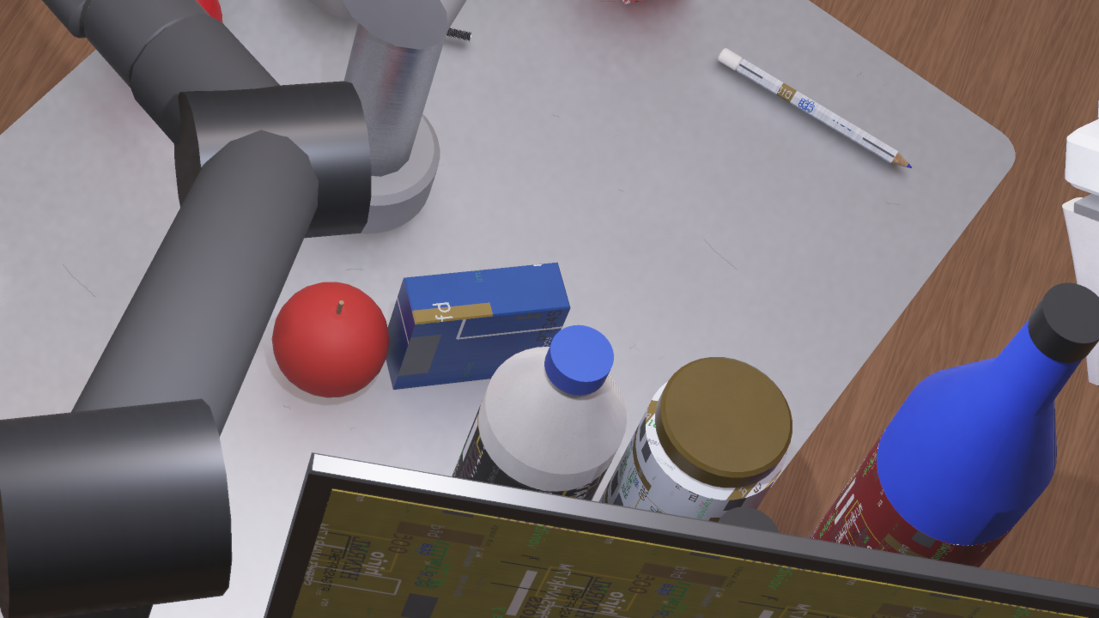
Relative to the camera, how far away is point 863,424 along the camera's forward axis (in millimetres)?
1378

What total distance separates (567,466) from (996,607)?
0.340 meters

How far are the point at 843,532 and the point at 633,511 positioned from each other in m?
0.403

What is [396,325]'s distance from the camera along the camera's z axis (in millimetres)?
1304

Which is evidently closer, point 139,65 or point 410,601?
point 410,601

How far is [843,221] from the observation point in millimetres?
1446

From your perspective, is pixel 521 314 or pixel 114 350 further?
pixel 521 314

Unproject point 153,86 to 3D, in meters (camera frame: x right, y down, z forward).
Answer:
(-0.170, -0.095, 1.073)

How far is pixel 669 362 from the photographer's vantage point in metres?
1.371

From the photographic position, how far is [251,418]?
1298 mm

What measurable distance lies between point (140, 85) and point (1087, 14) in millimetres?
717

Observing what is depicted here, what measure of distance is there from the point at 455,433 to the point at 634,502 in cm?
12.4

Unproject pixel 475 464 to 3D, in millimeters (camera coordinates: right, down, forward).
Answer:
(-36, 76, 1214)

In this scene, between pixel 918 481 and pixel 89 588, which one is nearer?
pixel 89 588

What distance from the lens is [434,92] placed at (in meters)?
1.431

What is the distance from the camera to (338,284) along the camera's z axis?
4.243 ft

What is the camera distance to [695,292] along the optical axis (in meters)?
1.399
